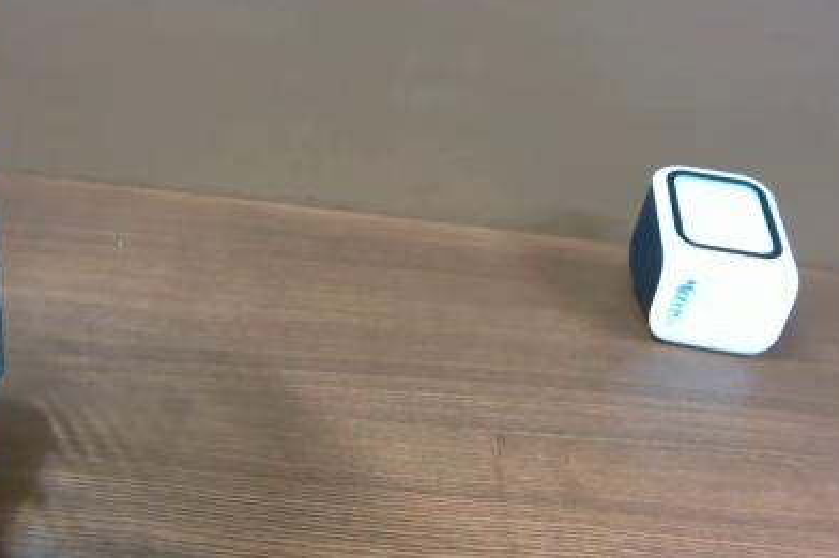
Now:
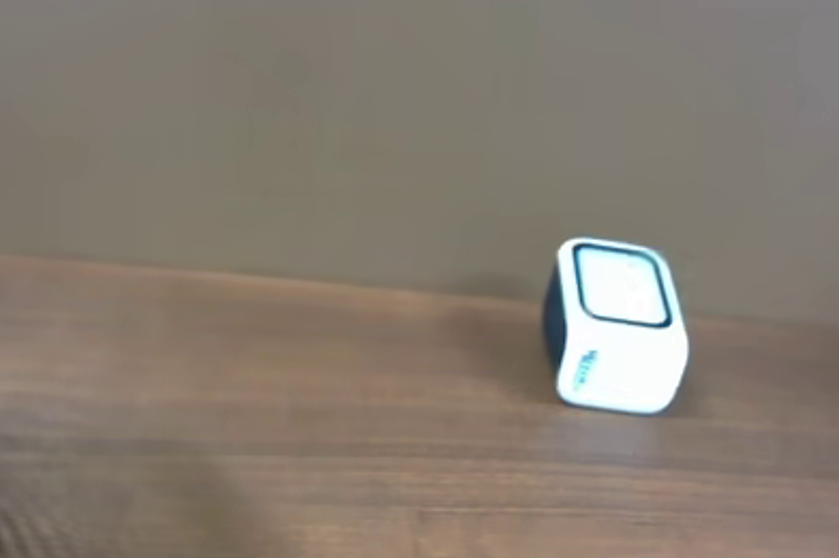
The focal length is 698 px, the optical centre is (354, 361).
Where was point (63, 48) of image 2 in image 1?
out of view
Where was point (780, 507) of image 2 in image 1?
out of view
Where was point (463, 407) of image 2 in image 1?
[544, 338]
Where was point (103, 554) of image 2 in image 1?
[160, 455]
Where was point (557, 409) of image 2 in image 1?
[648, 345]
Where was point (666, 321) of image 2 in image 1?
[775, 252]
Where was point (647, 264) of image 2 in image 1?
[752, 192]
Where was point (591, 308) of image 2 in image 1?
[690, 236]
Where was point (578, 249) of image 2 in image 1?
[674, 176]
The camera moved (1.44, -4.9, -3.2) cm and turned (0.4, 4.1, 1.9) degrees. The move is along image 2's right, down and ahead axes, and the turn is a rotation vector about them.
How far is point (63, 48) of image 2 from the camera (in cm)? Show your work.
Match in image 1: out of view, so can't triangulate
Depth ≈ 52.0 cm
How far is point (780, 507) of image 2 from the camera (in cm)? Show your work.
Match in image 1: out of view, so can't triangulate
Depth ≈ 45.2 cm
